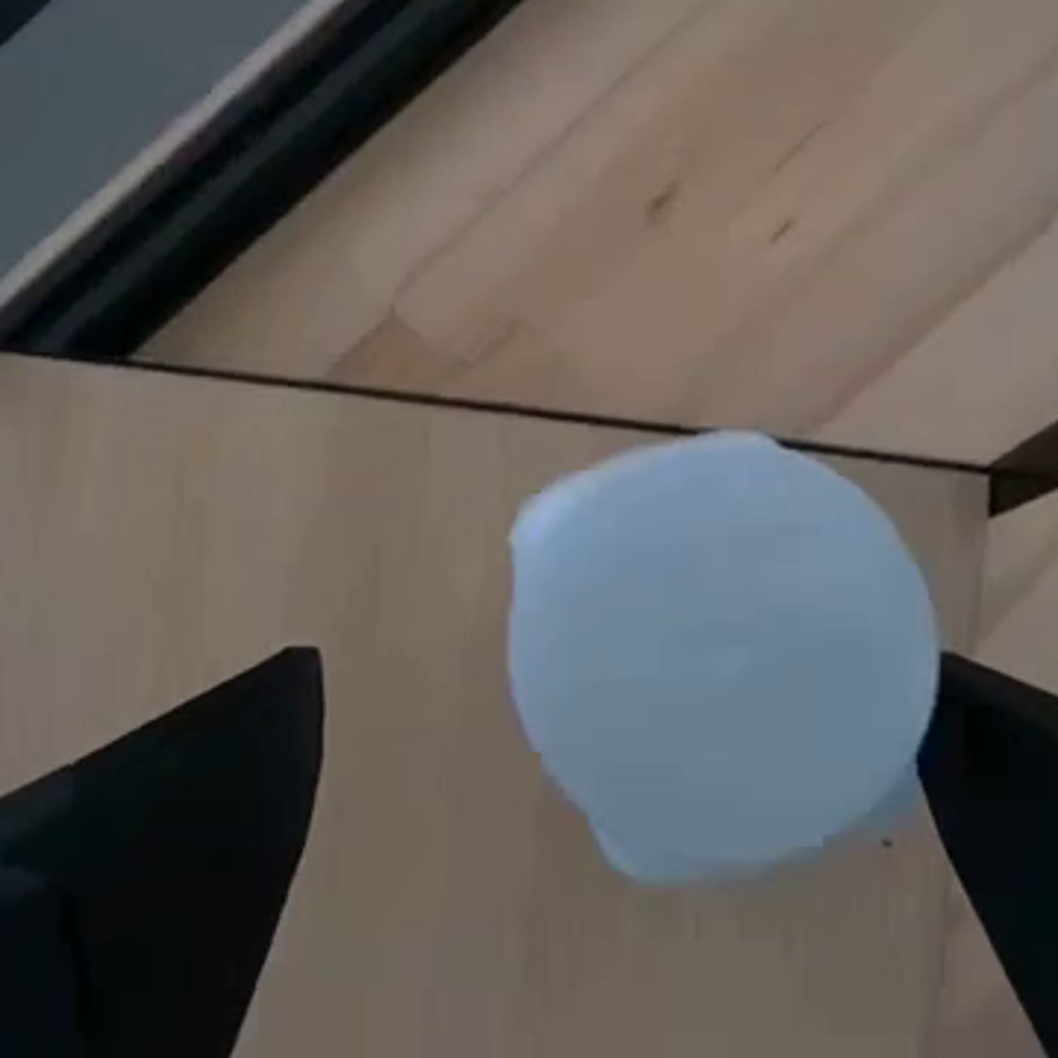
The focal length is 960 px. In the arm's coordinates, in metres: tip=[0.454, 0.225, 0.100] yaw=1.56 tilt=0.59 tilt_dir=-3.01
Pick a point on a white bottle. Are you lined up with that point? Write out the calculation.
White bottle: pixel (721, 621)
Spot straight below the gripper: (634, 704)
Gap right in the image ≈ 0.008 m
Gap up in the image ≈ 0.005 m
Image right, in the arm's axes = (cos(yaw), sin(yaw)) = (cos(1.56), sin(1.56)) = (0.011, 1.000)
Image up, in the arm's axes = (-sin(yaw), cos(yaw)) = (-1.000, 0.011)
Move = gap right × image right + gap up × image up = 0.008 × (0.011, 1.000) + 0.005 × (-1.000, 0.011) = (-0.005, 0.008) m
New position = tip + move = (0.454, 0.225) + (-0.005, 0.008) = (0.449, 0.233) m
Distance to move = √((-0.005)² + 0.008²) = 0.009 m
Lined up (within 0.02 m)? 0.009 < 0.02, so yes
